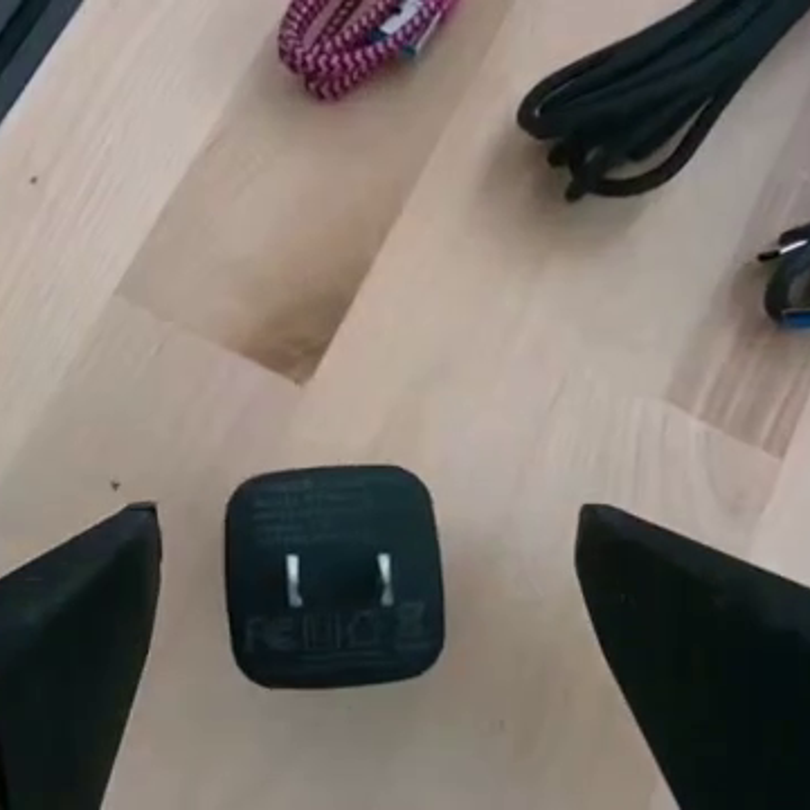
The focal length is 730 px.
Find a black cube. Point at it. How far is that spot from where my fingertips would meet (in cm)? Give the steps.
Where the fingertips would meet: at (368, 534), depth ≈ 10.9 cm
Black cube: at (336, 574), depth ≈ 9.8 cm
Forward = object depth − fingertip depth = 9.8 − 10.9 = -1.1 cm
Right of the fingertips ≈ -0.5 cm
Down from the fingertips ≈ 0.4 cm
Total distance = √(forward² + right² + down²) = √((-1.1)² + (-0.5)² + 0.4²) = 1.3 cm
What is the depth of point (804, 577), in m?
0.140
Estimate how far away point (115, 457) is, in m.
0.148
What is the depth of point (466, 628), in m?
0.140
